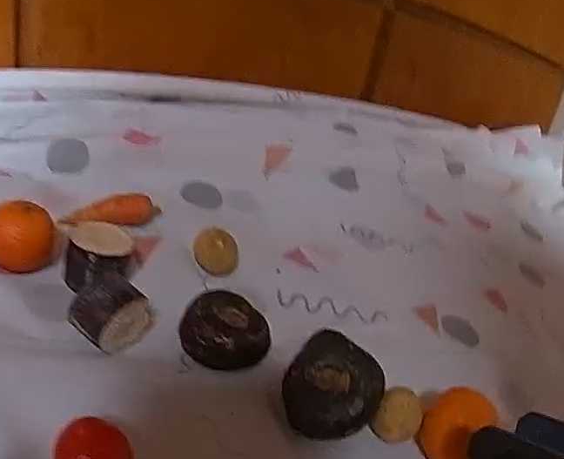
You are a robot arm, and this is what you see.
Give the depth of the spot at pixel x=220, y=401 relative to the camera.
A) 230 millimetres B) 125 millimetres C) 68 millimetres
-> A
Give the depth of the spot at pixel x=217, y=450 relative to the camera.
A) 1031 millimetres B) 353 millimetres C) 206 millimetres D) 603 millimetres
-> C
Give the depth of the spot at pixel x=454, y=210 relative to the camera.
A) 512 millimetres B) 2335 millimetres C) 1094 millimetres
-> A
